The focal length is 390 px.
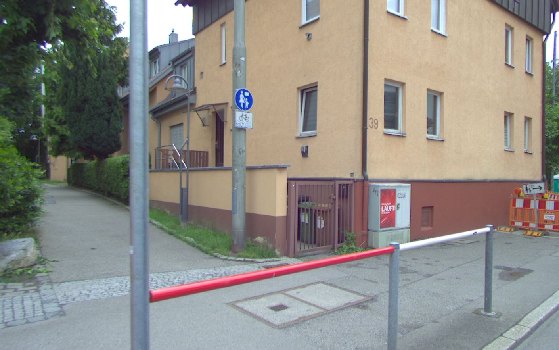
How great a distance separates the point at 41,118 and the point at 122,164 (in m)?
9.62

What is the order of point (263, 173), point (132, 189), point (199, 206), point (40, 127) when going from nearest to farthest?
point (263, 173) → point (199, 206) → point (132, 189) → point (40, 127)

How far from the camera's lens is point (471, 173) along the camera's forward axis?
1147 centimetres

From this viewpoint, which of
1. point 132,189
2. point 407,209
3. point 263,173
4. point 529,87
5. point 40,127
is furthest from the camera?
point 40,127

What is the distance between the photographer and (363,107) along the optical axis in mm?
8701

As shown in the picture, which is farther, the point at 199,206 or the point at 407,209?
the point at 199,206

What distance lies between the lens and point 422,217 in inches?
393

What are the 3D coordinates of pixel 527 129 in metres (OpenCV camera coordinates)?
(8.83, -1.55, 14.07)

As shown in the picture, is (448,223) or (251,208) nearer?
(251,208)

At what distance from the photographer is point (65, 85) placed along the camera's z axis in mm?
15356

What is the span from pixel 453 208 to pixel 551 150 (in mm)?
8629

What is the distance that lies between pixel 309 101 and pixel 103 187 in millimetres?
9870

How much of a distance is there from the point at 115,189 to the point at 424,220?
10.3 m

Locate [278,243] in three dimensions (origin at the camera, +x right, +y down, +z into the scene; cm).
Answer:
(-2, 123, 738)

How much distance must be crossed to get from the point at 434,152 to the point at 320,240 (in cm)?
406

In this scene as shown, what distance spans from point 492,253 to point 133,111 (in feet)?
62.7

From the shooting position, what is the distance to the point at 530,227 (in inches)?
493

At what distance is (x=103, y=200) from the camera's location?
14.4 m

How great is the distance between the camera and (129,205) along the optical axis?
42.3 ft

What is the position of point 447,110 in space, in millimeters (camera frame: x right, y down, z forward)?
(4540, -1681, 10702)

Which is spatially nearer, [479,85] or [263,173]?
[263,173]

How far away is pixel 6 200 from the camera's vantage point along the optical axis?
7.20 meters

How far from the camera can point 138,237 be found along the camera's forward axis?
27.9 feet
